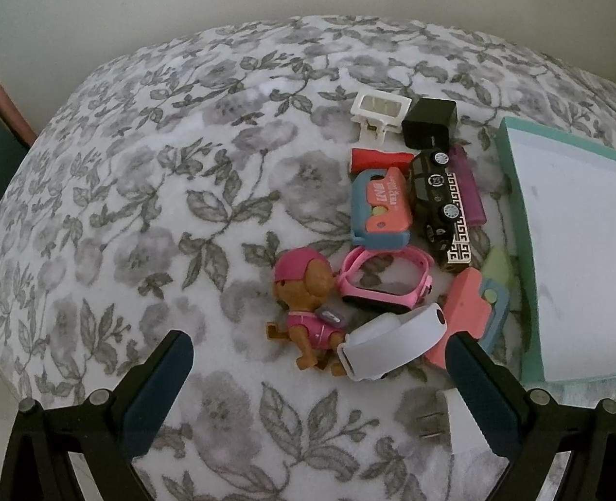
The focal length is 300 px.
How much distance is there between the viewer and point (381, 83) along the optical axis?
0.29m

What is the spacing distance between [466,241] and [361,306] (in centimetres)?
8.8

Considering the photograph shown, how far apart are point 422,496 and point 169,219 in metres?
0.30

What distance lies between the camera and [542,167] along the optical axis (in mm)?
219

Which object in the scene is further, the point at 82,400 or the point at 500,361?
the point at 82,400

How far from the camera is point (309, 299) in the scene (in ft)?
0.59

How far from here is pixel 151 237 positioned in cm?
25.2

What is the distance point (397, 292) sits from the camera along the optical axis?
0.20 m

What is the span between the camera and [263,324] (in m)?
0.20

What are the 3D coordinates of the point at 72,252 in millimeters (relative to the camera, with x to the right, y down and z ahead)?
(-272, 3, 266)

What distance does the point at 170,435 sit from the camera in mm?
175

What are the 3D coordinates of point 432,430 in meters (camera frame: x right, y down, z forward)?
(0.079, 0.116, 0.156)

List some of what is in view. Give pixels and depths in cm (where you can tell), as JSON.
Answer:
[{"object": "white curved plastic band", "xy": [391, 342]}, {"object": "gold-patterned flat case", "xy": [459, 225]}, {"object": "pink watch strap", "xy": [384, 281], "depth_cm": 20.4}, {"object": "black toy car", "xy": [435, 196], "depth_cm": 17.6}, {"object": "white plug adapter", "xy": [445, 420], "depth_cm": 15.7}, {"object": "pink-capped brown toy puppy", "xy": [306, 303], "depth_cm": 18.1}]

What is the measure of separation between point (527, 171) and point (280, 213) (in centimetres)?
23.4

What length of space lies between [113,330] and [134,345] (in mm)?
32

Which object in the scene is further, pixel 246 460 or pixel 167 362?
pixel 246 460

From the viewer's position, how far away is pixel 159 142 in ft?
1.00

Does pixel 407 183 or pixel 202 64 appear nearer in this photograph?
pixel 407 183
